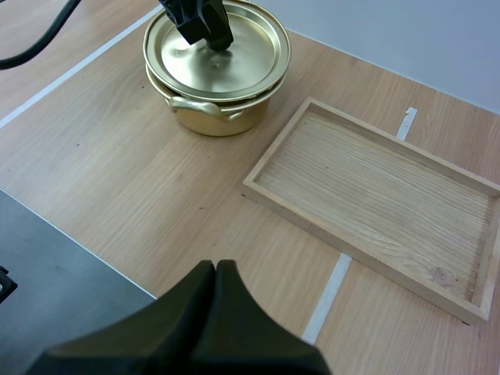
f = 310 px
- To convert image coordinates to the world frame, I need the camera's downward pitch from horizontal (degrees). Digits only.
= 60
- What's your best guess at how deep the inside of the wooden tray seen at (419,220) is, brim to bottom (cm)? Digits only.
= 1.5
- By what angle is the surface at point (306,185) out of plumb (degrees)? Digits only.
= 90
